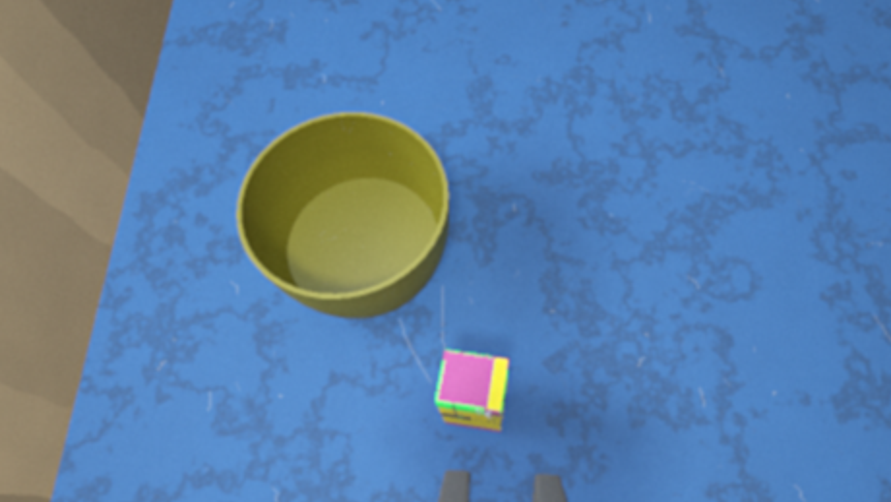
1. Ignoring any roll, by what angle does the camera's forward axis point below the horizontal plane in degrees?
65
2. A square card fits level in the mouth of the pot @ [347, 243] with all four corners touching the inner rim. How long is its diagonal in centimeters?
11.6
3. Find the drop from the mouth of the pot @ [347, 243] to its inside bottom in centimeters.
5.9
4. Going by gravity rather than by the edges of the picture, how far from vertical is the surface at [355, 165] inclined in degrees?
14
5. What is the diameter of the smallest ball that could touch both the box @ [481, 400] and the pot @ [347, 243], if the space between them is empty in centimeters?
4.9
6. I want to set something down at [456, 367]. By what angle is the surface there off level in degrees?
0
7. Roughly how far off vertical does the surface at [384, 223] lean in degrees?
90
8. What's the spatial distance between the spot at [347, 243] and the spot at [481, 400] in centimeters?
16.1
